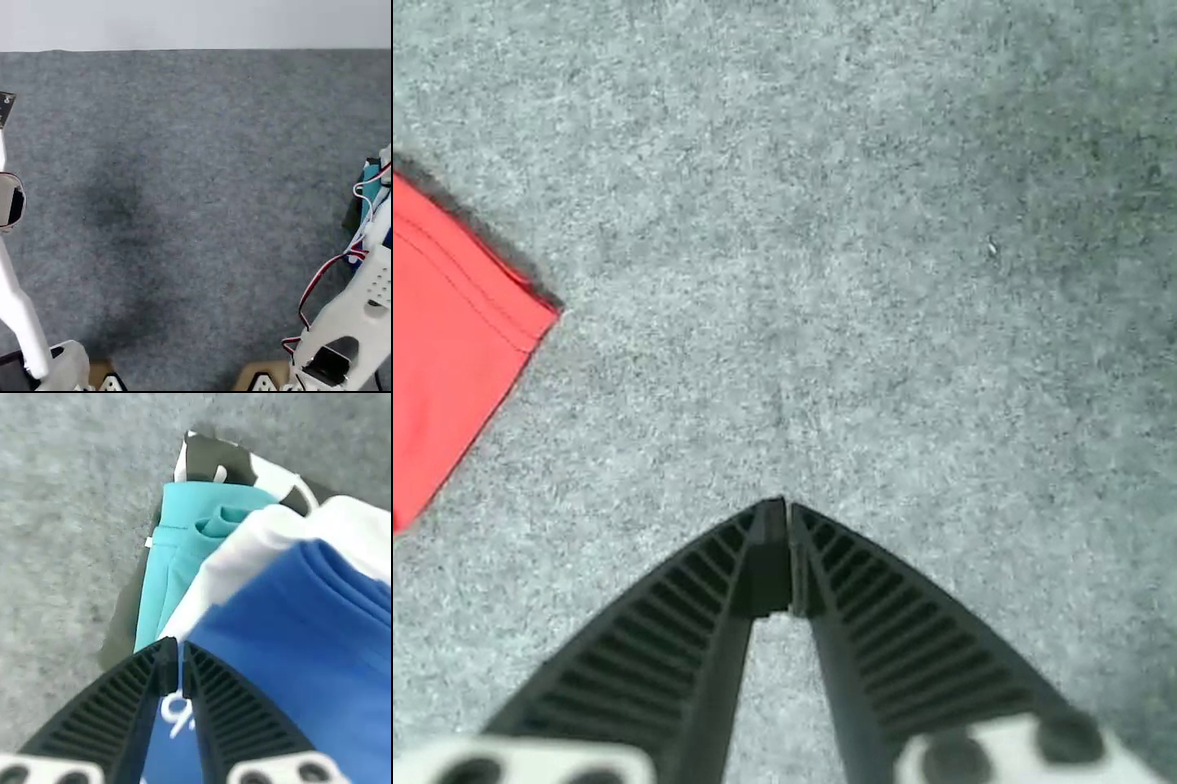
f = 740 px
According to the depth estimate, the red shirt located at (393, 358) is 0.284m from the camera.
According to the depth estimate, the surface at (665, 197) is 0.264m from the camera.
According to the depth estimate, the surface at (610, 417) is 0.278m from the camera.
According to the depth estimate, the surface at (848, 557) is 0.113m from the camera.
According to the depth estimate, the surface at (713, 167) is 0.260m from the camera.
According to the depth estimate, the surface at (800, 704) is 0.275m from the camera.
